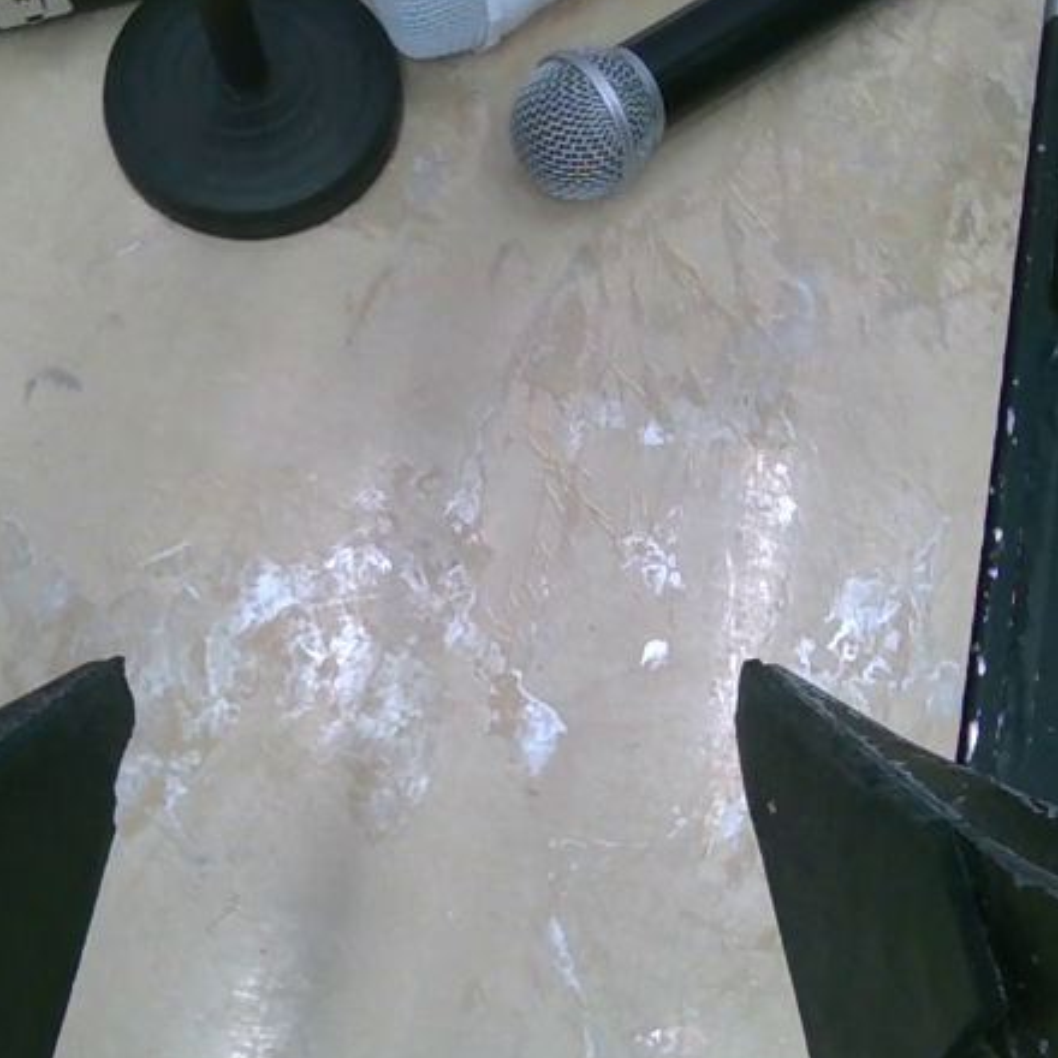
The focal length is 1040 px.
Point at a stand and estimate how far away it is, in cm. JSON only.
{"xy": [256, 63], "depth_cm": 35.8}
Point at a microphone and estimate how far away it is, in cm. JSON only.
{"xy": [602, 97], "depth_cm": 34.1}
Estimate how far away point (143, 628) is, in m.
0.346
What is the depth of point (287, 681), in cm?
34.4
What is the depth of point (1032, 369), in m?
0.378
